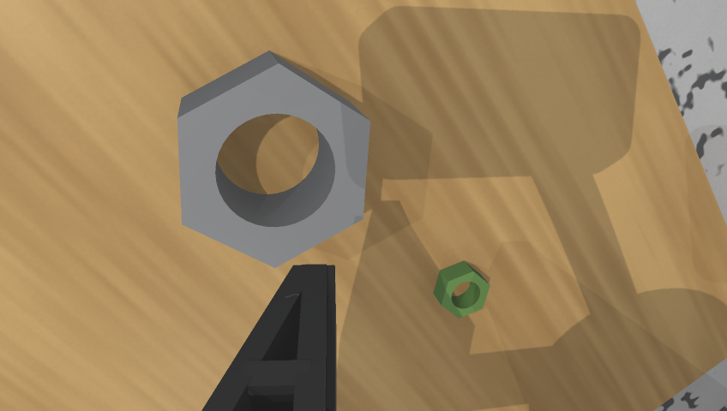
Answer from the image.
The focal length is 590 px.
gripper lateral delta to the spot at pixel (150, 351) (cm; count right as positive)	-10
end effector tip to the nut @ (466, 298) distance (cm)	8
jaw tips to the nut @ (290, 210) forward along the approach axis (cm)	4
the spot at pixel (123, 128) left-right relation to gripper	left
